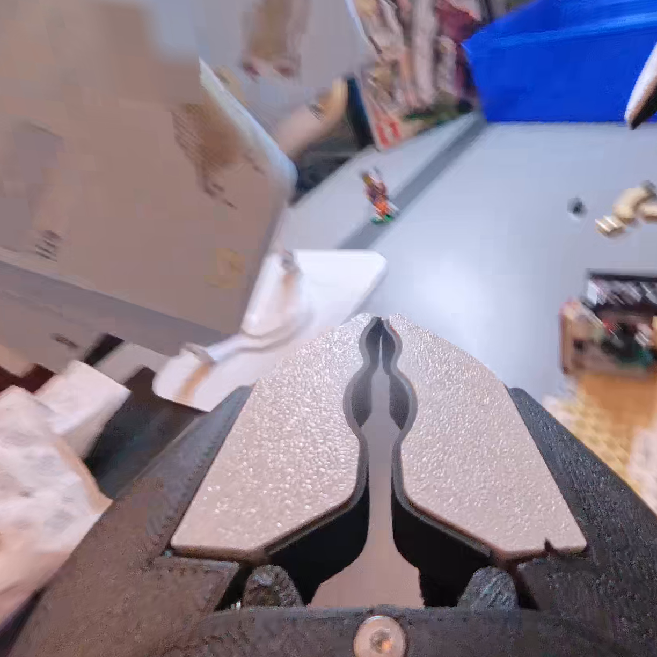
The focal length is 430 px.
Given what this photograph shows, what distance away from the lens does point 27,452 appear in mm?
332

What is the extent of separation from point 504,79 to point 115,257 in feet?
1.754

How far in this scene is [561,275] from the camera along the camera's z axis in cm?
33.8

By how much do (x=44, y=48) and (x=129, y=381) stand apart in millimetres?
320

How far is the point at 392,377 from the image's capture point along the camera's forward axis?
0.328 ft

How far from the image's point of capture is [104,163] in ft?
0.753

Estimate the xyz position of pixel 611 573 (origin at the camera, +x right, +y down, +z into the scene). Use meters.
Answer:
(0.040, 0.035, 0.055)

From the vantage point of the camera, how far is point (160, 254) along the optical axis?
9.58 inches

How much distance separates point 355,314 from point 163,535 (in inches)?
13.68

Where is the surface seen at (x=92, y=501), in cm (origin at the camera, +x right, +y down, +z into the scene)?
(-16.3, 12.5, 32.5)

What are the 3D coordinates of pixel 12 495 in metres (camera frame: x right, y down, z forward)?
(-0.208, 0.114, 0.315)

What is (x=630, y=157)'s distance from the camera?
421mm

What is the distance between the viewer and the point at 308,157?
0.745m

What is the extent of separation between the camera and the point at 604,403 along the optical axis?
227 mm

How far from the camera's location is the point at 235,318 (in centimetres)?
26.9
